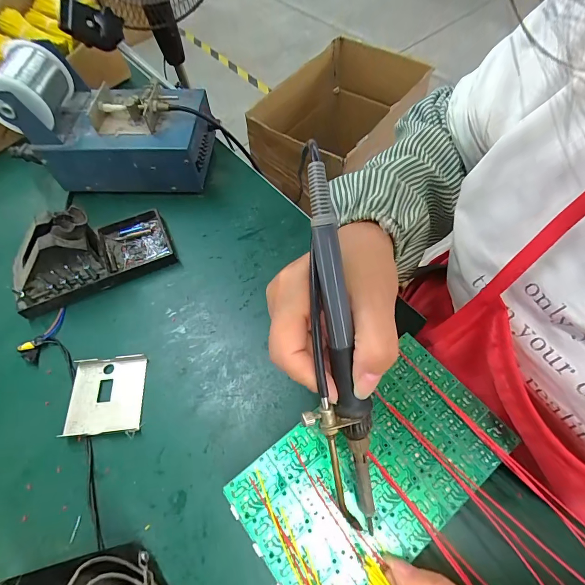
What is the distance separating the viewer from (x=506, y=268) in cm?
22.0

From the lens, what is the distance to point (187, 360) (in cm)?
33.7

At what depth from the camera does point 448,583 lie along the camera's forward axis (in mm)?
179

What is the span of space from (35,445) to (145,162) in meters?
0.311

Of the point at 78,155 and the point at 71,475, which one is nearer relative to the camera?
the point at 71,475

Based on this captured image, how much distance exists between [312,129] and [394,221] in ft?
3.097

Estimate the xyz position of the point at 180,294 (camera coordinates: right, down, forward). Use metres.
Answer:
(-0.120, 0.002, 0.374)

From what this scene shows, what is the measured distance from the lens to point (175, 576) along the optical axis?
254 mm

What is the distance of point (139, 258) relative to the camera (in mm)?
395

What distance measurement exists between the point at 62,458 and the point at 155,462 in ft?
0.268

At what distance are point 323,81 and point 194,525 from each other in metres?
1.067

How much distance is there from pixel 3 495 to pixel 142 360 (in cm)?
14.5

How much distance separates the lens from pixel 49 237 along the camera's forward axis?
13.03 inches

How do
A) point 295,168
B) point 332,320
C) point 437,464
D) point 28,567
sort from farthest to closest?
point 295,168 → point 28,567 → point 437,464 → point 332,320

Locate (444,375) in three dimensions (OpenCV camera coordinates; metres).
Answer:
(0.114, 0.062, 0.261)

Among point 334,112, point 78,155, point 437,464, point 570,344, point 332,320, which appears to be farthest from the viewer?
point 334,112

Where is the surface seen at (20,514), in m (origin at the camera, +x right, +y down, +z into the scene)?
(-0.217, 0.177, 0.278)

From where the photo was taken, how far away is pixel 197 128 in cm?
41.7

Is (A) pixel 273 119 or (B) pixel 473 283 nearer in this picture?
(B) pixel 473 283

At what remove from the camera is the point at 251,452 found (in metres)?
0.295

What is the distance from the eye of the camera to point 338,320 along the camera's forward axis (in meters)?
0.185

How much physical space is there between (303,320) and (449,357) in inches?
5.92

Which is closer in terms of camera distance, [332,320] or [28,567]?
[332,320]
